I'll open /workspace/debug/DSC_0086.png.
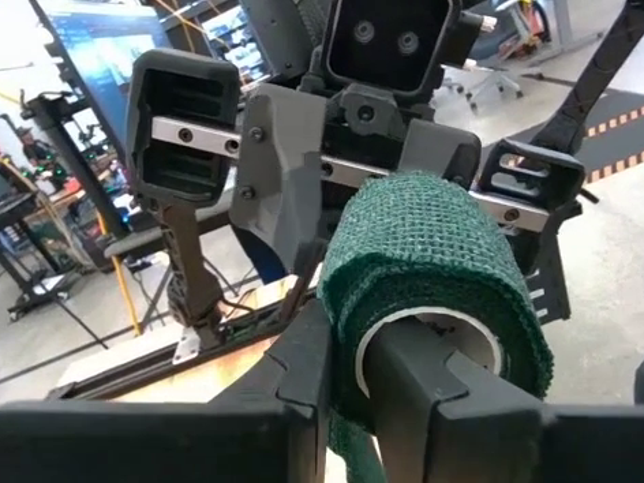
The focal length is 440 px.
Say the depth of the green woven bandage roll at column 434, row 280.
It's 9.0 cm away.
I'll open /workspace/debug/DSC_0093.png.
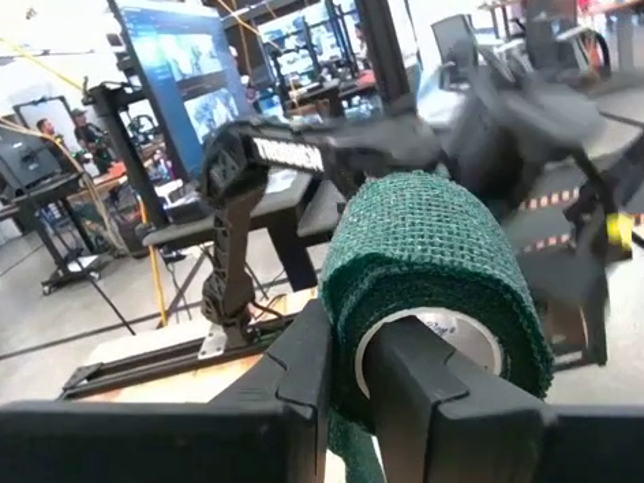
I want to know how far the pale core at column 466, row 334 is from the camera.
I'd say 8.9 cm.
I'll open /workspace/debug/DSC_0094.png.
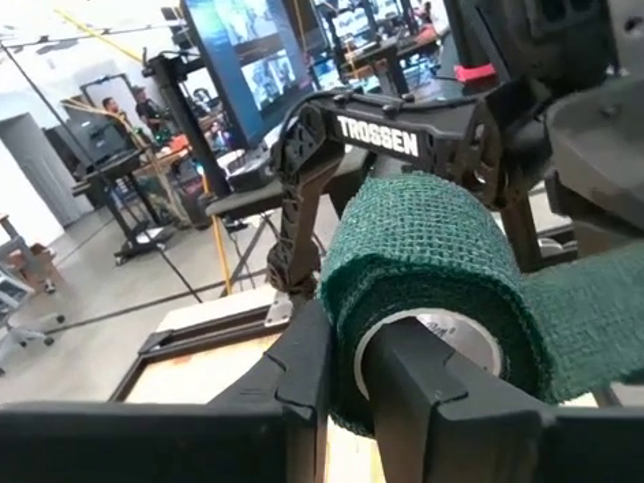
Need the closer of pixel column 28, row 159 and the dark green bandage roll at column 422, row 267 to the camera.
That's the dark green bandage roll at column 422, row 267.
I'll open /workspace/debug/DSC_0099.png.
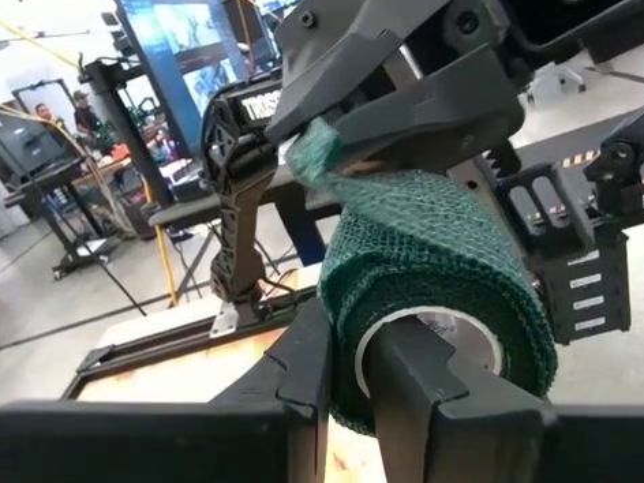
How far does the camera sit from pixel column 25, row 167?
Depth: 344.2 cm.
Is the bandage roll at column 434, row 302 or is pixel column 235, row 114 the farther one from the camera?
Pixel column 235, row 114 is more distant.
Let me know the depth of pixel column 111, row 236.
It's about 398.5 cm away.
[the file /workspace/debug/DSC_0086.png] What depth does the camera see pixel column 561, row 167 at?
19.0 cm, roughly.
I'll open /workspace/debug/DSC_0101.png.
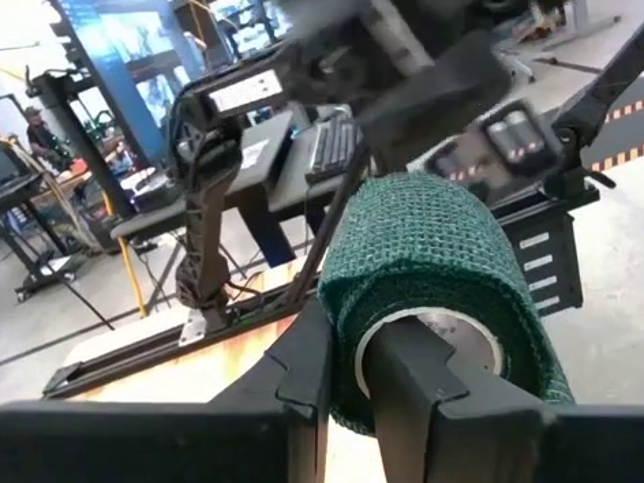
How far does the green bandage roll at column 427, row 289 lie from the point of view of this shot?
Estimated at 8.9 cm.
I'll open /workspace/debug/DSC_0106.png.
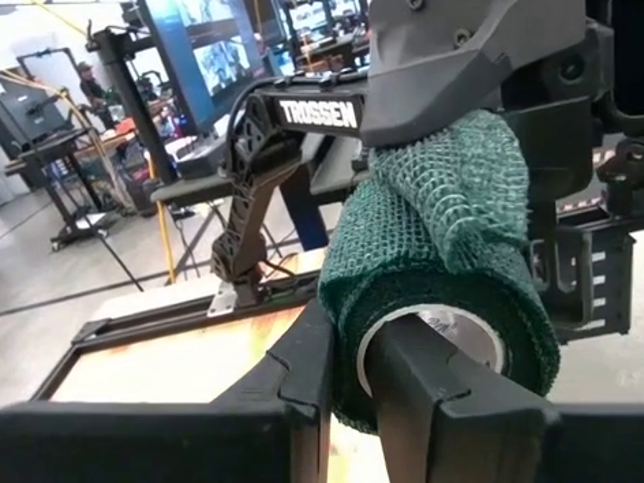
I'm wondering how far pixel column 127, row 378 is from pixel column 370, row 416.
Straight line: 72.6 cm.
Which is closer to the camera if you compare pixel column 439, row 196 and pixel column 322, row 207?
It looks like pixel column 439, row 196 is nearer.
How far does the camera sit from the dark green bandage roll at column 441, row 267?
Its depth is about 8.7 cm.
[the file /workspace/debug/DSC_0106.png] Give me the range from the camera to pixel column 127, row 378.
Around 71.4 cm.
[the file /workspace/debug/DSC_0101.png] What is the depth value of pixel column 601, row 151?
That's 239.7 cm.
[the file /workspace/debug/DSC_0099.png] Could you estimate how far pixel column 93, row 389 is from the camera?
Somewhere near 79.7 cm.
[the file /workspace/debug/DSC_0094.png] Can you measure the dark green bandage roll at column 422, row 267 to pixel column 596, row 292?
About 5.4 cm apart.
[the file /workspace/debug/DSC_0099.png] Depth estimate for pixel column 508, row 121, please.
About 14.1 cm.
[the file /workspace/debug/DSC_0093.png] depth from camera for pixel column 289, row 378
Close to 6.5 cm.
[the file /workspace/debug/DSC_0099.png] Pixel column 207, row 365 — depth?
Looks like 74.1 cm.
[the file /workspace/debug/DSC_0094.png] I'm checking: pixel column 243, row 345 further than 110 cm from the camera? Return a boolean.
false
